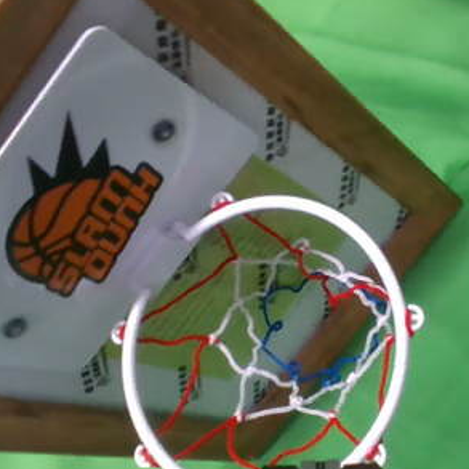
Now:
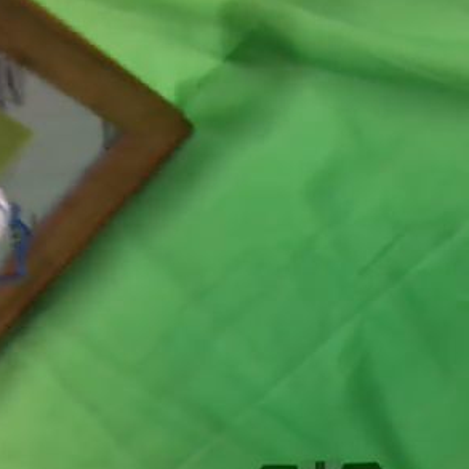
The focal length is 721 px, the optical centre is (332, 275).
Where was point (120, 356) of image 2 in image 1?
[411, 405]
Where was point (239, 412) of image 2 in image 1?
out of view
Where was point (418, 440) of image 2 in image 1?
out of view
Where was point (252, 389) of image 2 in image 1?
out of view
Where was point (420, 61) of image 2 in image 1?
out of view
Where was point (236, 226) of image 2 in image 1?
out of view
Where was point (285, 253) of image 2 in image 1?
out of view
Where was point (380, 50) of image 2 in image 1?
out of view
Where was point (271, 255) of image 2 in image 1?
out of view
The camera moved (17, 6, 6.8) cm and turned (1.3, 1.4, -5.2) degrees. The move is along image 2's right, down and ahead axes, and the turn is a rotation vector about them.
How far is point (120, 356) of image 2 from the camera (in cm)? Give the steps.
Match in image 1: (411, 405)
Lens distortion: small
Corrected for the turn = (411, 405) rotated by (-1.3, -1.4, 5.2) degrees = (381, 427)
Disparity in x = 381 − 120 = 261 px
Pixels from centre = 381 − 332 = 49 px
Depth = (focal length × move right − pixels from centre × move ahead) ÷ disparity = (721 × 17 − 49 × 6.8) ÷ 261 = (12257 − 333.2) ÷ 261 = 11923.8 ÷ 261 = 45.7 cm
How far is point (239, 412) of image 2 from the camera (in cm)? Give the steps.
Match in image 1: out of view, so can't triangulate
Depth ≈ 44.9 cm
